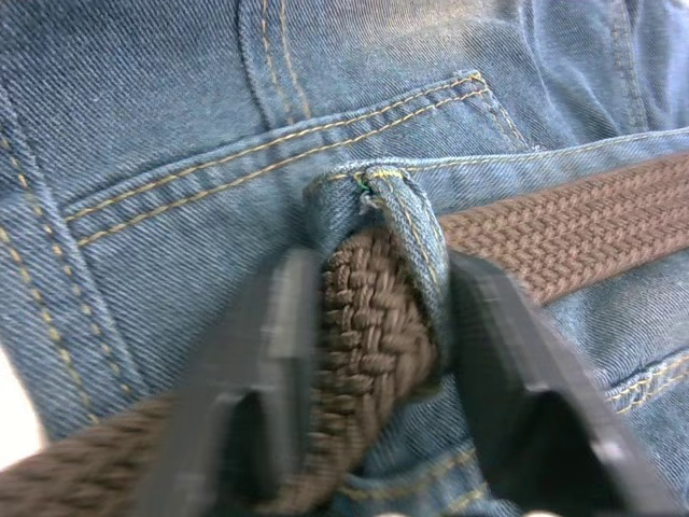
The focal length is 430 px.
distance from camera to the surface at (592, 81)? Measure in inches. 6.4 inches
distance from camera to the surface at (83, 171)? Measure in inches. 3.5 inches
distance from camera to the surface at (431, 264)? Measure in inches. 3.1 inches
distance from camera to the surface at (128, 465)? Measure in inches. 2.6 inches
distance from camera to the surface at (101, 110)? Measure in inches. 3.7 inches
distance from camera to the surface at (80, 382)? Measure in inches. 3.0 inches
